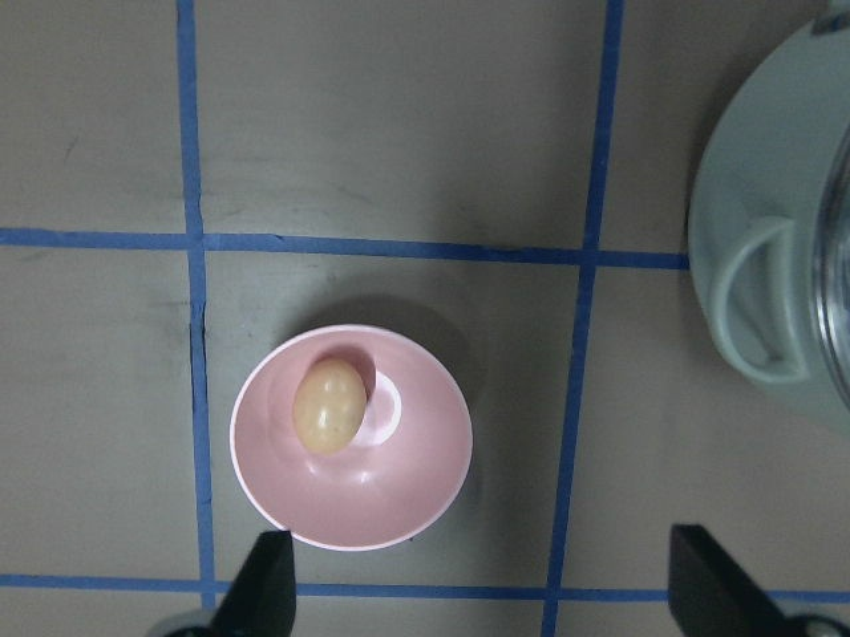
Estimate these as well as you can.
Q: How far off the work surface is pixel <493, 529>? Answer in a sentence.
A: Its height is 0.0 centimeters.
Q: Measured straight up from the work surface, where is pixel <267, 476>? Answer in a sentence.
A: Its height is 3.9 centimeters.
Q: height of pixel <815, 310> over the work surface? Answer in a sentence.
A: Its height is 12.2 centimeters.
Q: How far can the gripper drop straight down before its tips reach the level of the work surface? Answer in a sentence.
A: The tips are 23.1 centimeters up.
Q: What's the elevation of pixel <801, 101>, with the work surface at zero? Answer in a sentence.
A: Its height is 7.9 centimeters.
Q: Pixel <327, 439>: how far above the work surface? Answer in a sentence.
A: Its height is 4.0 centimeters.
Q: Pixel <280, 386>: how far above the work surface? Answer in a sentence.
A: Its height is 2.4 centimeters.
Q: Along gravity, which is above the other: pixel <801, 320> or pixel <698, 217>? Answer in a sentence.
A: It's pixel <801, 320>.
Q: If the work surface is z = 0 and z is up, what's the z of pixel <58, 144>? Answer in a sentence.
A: It's 0.0 centimeters up.
